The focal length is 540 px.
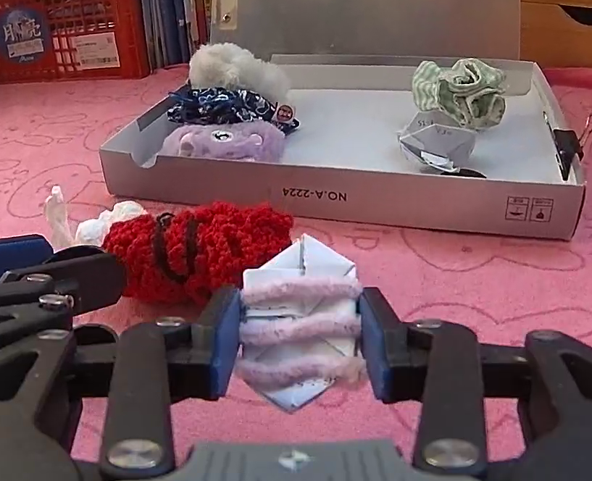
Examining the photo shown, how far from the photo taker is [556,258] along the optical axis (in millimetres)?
270

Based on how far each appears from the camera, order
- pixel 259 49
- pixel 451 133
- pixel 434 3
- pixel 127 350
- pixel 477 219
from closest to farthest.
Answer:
pixel 127 350 < pixel 477 219 < pixel 451 133 < pixel 434 3 < pixel 259 49

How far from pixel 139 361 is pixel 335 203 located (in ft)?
0.753

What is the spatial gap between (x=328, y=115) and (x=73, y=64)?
36.6 cm

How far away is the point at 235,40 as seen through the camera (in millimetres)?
532

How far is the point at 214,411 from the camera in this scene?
0.686 feet

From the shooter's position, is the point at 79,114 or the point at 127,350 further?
the point at 79,114

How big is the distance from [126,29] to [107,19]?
3.1cm

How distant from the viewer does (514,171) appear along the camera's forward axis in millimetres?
336

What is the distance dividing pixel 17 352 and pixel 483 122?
32.7cm

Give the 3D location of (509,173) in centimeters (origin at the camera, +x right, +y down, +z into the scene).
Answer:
(14.1, -4.2, 33.5)

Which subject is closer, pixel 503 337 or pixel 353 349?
pixel 353 349

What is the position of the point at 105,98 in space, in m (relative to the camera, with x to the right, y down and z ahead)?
(-0.208, -0.151, 0.546)

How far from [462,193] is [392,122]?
0.517 ft

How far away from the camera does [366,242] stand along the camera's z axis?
294 mm

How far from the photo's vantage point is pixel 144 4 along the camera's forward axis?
0.558m

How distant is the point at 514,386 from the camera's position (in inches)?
3.46

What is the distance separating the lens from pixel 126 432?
0.065 m

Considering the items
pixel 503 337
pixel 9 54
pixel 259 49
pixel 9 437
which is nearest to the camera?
pixel 9 437

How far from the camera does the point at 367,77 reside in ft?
1.582

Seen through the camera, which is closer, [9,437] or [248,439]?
[9,437]

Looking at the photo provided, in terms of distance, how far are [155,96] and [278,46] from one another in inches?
5.46

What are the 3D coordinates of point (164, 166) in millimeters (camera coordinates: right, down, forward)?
(-81, -45, 326)
